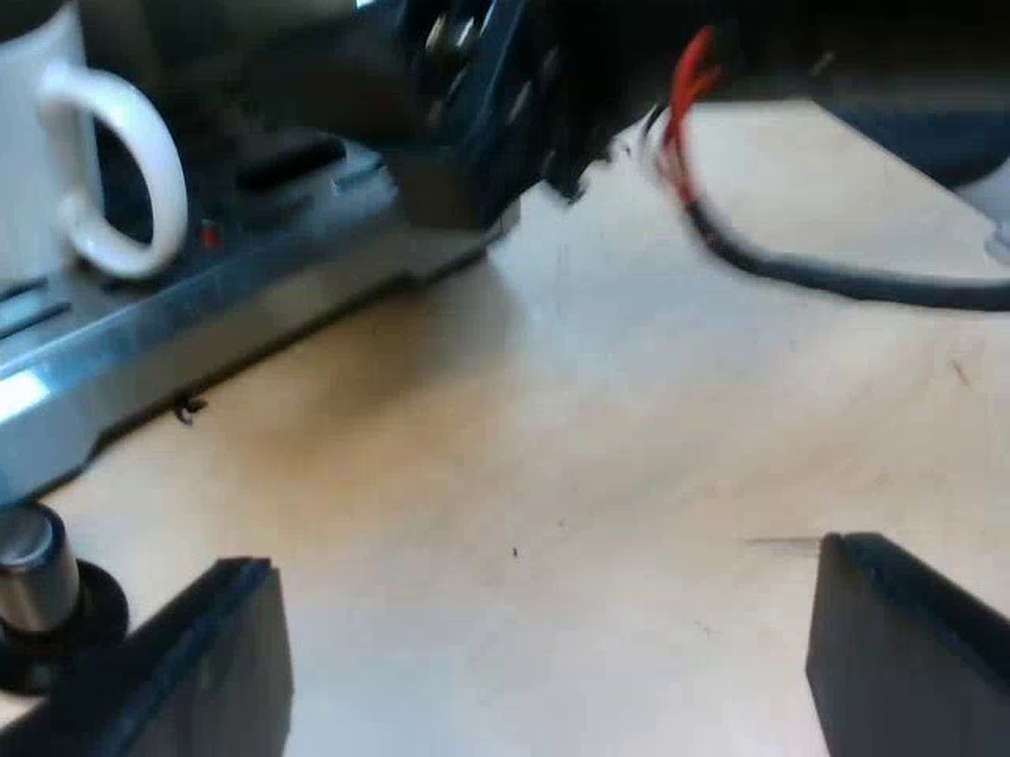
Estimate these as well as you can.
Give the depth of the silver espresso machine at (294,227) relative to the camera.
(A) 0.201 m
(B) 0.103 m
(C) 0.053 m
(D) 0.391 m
D
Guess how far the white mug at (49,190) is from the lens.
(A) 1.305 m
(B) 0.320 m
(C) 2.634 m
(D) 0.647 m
B
